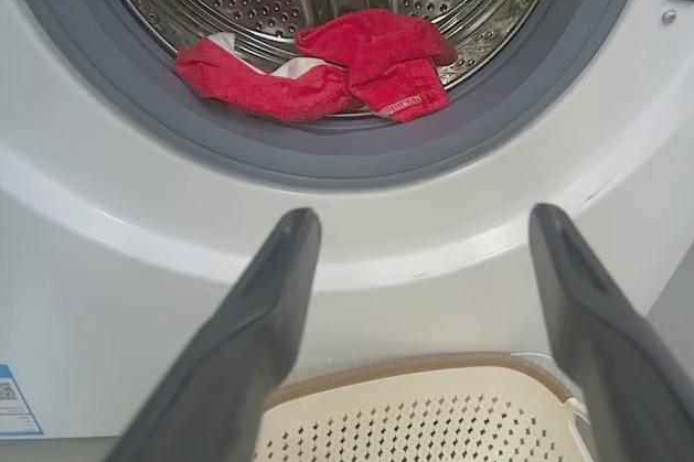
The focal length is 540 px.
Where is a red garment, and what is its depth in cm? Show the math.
Position in the image: (385, 45)
Edge pixels: (177, 63), (436, 66)
Span in the image = √((436 − 177)² + (66 − 63)²) = 259 px
True span ≈ 17.8 cm
Distance from the camera = focal length × true span ÷ span in the image = 540 × 17.8 ÷ 259 = 37.1 cm
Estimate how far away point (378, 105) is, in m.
0.40
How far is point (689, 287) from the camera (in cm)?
81.3
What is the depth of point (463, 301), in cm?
43.3
